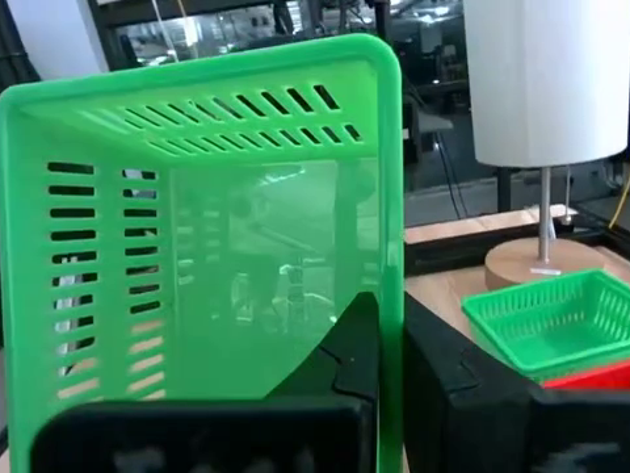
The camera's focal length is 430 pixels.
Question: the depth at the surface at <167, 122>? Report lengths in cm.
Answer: 13.1

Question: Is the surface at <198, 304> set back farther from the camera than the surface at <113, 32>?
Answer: nope

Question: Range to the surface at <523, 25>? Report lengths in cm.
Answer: 38.1

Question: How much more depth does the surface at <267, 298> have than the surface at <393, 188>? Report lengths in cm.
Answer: 8.2

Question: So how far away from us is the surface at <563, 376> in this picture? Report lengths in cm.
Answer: 30.7

